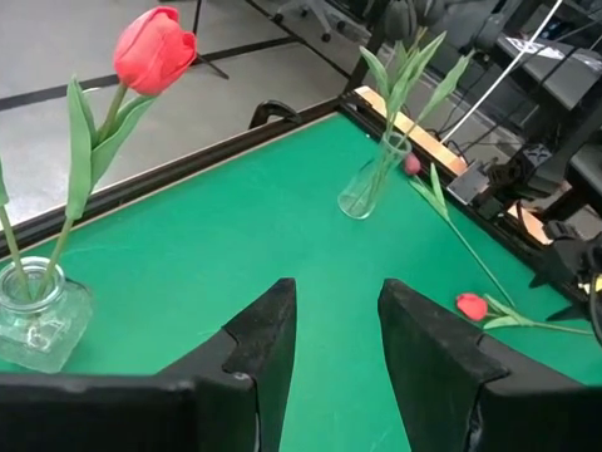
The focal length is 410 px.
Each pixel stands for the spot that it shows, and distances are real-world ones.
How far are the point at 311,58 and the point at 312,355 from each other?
2707 millimetres

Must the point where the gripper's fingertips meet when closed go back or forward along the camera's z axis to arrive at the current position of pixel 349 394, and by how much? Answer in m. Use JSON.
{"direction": "forward", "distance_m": 0.360}

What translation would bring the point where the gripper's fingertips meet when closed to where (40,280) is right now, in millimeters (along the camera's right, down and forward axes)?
(-209, 22, 197)

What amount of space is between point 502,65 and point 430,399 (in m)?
1.315

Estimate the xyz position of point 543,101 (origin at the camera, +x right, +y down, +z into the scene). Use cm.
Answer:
(62.9, -32.4, 106.3)

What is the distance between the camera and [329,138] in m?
0.786

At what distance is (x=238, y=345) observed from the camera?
70 mm

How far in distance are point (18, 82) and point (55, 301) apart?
6.346 ft

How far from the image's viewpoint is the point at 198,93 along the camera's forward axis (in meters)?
2.159

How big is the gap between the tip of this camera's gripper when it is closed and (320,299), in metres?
0.439

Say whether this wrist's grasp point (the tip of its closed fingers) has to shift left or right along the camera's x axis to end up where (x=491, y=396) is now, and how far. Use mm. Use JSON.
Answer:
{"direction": "right", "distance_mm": 20}

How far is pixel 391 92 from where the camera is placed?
20.97 inches

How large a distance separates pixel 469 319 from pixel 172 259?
1.438 ft

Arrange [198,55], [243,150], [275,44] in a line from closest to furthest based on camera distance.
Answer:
[243,150], [198,55], [275,44]

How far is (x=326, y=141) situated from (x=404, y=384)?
71.7 cm

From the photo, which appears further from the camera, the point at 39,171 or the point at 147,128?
the point at 147,128

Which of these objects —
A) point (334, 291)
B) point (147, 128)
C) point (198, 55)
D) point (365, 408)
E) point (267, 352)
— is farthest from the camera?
point (198, 55)

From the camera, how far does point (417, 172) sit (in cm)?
79.6

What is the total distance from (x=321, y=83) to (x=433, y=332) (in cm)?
277.8

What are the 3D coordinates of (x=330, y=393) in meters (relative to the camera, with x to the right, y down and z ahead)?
(0.033, 0.191, 0.462)

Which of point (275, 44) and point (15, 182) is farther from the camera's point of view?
point (275, 44)

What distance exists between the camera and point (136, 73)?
20.7 cm

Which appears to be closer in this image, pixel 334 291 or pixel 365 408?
pixel 365 408

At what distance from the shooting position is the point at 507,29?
119.9cm

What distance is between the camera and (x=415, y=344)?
0.082 m

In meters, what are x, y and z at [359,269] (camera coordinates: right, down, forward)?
(0.085, 0.064, 0.599)

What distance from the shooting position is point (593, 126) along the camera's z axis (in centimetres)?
63.1
